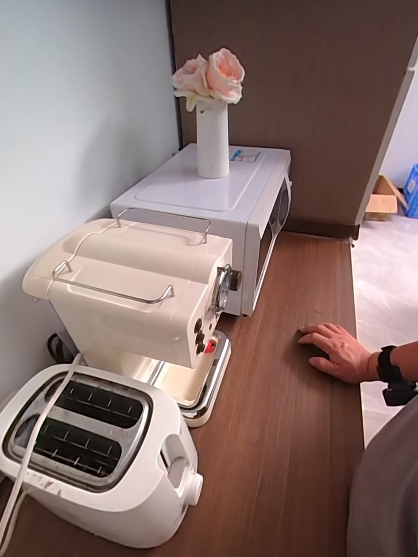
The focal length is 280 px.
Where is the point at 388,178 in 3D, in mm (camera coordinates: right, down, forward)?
(1551, -860, 2419)

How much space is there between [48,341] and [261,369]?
0.422 m

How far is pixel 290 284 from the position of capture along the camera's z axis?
0.774 m

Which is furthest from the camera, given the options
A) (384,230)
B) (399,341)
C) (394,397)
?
(384,230)

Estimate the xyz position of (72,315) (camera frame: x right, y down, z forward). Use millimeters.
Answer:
(-181, 50, 373)

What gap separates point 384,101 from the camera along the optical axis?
94.1 cm

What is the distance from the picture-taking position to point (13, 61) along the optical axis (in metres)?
0.653

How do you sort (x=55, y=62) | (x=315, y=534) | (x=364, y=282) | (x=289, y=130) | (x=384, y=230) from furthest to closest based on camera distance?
(x=384, y=230) > (x=364, y=282) > (x=289, y=130) > (x=55, y=62) > (x=315, y=534)

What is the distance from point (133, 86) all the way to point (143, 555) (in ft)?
3.016

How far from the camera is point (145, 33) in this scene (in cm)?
58.2

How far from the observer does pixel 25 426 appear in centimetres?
34.5

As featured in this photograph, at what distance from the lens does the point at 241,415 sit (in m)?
0.514

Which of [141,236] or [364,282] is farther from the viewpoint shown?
[364,282]

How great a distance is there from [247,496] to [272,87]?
2.536 ft

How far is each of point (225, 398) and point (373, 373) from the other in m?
0.281

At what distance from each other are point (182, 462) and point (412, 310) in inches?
71.07

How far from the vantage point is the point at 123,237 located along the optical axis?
436 millimetres

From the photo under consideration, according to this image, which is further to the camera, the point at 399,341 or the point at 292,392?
the point at 399,341

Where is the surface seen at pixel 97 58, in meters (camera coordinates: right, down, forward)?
(-0.259, -0.509, 0.651)

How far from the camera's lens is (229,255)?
452mm

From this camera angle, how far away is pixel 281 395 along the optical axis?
1.766ft

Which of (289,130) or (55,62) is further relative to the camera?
(289,130)

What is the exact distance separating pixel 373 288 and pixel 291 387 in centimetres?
160.3
